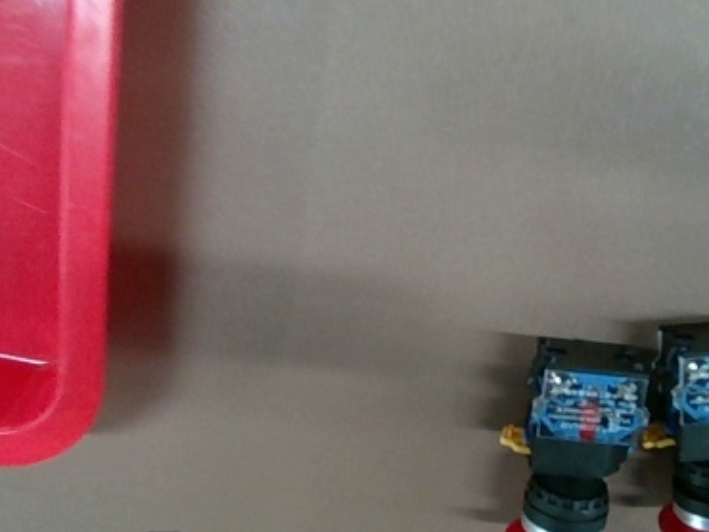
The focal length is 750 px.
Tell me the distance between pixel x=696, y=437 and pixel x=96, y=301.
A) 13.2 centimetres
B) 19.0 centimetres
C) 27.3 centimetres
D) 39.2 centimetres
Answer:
B
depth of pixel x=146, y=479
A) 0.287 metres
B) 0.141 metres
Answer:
A
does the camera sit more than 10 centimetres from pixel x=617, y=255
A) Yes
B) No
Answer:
A
